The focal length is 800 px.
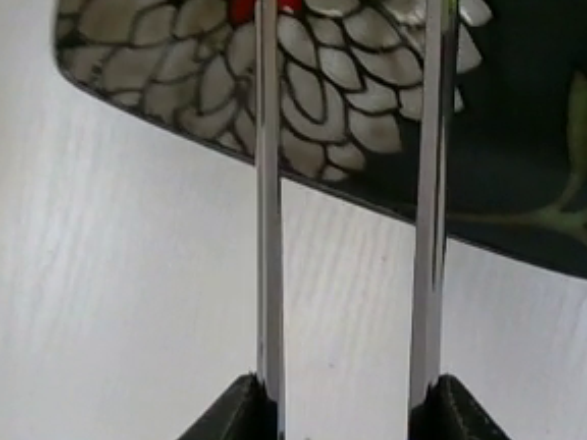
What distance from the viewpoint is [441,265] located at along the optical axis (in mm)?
254

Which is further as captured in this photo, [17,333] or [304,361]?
[17,333]

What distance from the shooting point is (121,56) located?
25.1cm

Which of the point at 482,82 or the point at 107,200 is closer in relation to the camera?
the point at 482,82

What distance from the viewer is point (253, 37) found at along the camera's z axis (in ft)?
0.82

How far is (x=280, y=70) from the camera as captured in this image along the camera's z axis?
0.25m

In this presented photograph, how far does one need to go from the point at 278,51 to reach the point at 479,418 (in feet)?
0.53

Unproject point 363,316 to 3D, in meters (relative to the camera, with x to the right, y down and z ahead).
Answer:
(0.024, 0.033, 0.268)

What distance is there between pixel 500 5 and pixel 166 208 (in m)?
0.13

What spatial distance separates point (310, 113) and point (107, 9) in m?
0.07

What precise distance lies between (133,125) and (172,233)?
0.125 feet

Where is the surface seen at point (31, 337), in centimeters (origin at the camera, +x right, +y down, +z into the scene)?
(-9.5, 4.3, 29.7)

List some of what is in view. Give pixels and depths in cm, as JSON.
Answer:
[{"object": "black floral plate", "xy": [530, 170], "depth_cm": 23.4}]

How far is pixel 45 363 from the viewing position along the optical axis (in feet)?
0.97

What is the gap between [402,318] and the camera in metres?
0.27

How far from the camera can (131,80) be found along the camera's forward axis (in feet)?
0.82

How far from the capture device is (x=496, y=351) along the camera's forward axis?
0.26 meters
